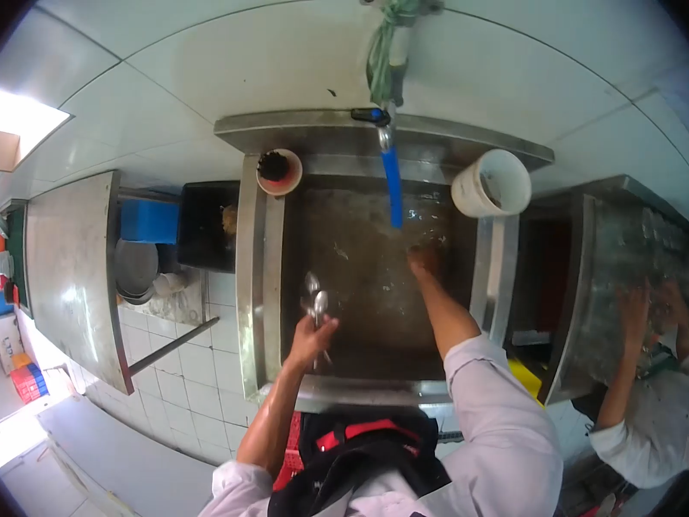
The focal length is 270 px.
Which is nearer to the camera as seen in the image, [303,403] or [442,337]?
[442,337]

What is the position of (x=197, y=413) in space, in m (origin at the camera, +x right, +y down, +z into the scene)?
(-1.050, 1.090, 1.422)

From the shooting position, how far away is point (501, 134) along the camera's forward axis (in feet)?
1.114

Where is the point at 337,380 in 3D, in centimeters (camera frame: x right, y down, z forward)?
(-1.7, 27.6, 55.3)

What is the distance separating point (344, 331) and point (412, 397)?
287 millimetres

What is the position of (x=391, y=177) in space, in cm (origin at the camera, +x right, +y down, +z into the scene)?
(5.9, -10.3, 32.1)

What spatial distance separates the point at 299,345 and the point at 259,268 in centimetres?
17.4

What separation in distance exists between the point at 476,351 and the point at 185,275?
4.143 ft

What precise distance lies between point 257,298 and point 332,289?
0.259 metres

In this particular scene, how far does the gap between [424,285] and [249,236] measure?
393 millimetres

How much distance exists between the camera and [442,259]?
666 mm

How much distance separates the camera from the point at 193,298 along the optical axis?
1.224 m

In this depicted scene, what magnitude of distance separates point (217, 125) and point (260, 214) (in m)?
0.203

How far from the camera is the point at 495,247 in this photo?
1.621 ft

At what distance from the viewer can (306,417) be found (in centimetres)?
53.6

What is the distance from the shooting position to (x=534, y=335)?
0.776 meters

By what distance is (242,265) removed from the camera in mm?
512

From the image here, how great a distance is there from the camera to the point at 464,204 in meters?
0.456

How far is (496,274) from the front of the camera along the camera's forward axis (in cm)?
49.4
